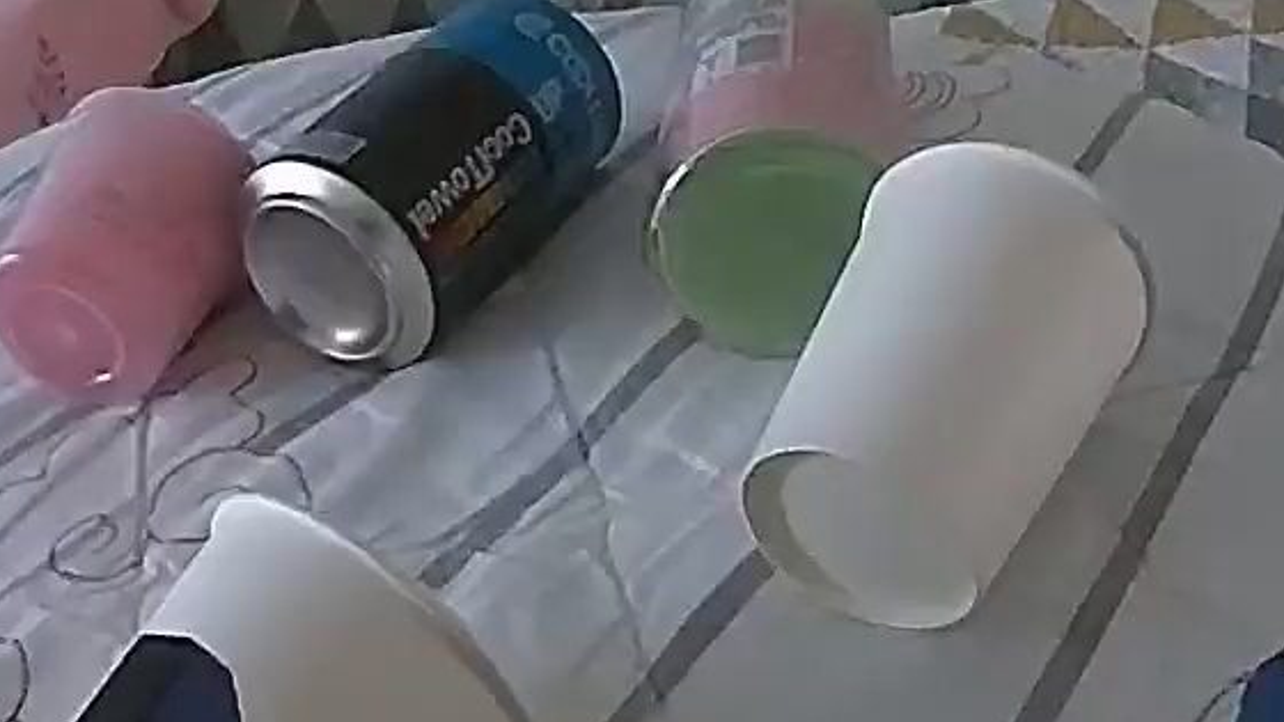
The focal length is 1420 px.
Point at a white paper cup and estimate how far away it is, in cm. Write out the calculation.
Position in the image: (987, 312)
Opposite edges: (850, 613), (1055, 164)
Apparent size = √((1055 - 850)² + (613 - 164)²) = 494 px
True size ≈ 10.2 cm
Distance = focal length · true size / apparent size = 1420 · 10.2 / 494 = 29.3 cm
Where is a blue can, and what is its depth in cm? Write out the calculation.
Position in the image: (427, 189)
Opposite edges: (357, 85), (517, 272)
Apparent size = √((517 - 357)² + (272 - 85)²) = 246 px
True size ≈ 6.5 cm
Distance = focal length · true size / apparent size = 1420 · 6.5 / 246 = 37.5 cm
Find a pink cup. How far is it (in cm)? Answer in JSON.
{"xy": [122, 260], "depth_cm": 33.1}
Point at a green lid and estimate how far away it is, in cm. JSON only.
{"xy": [757, 218], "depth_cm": 33.9}
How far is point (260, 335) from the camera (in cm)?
37.3
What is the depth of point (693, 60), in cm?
37.5
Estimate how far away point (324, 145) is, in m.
0.34
